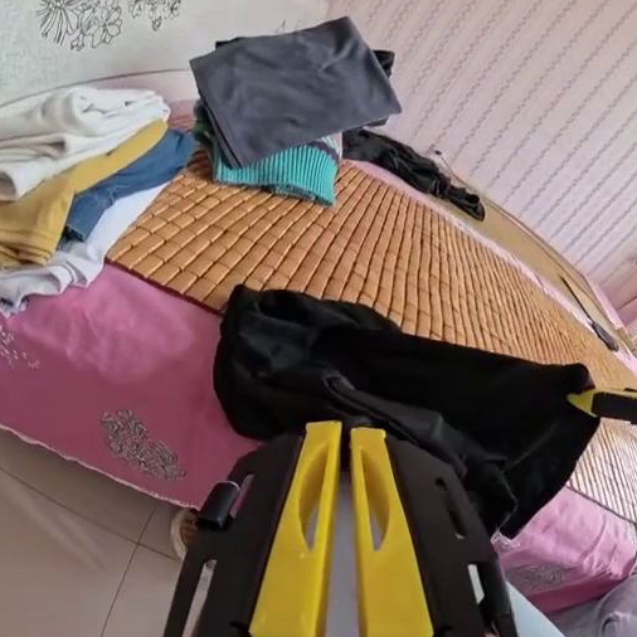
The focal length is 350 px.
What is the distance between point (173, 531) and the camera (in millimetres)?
632

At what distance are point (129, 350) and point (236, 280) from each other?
0.167 meters

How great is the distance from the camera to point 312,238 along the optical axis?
0.630 m

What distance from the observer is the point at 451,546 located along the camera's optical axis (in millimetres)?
63

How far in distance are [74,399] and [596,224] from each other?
2.755 meters

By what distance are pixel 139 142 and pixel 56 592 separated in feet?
2.670

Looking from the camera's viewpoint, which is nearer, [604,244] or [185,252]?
[185,252]

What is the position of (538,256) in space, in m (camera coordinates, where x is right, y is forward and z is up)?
(1.041, 1.544, 0.361)

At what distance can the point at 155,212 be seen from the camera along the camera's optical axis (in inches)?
20.32

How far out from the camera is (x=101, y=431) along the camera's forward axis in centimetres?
40.6

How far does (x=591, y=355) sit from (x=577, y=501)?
2.446ft

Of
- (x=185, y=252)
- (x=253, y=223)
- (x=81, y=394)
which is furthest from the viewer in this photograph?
(x=253, y=223)

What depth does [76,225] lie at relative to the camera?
0.359 metres

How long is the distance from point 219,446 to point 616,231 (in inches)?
107.58

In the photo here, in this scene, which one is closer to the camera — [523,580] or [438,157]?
[523,580]

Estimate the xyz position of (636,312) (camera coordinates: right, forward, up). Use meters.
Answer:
(2.282, 1.979, 0.218)

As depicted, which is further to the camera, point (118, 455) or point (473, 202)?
point (473, 202)

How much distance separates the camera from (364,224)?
775 millimetres

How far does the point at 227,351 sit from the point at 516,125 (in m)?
2.265

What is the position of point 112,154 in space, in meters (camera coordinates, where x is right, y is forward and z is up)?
(-0.261, 0.407, 0.226)

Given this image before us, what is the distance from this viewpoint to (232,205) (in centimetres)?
61.4

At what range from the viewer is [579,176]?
6.028ft

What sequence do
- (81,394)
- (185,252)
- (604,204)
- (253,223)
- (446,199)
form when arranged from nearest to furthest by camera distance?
(81,394), (185,252), (253,223), (446,199), (604,204)
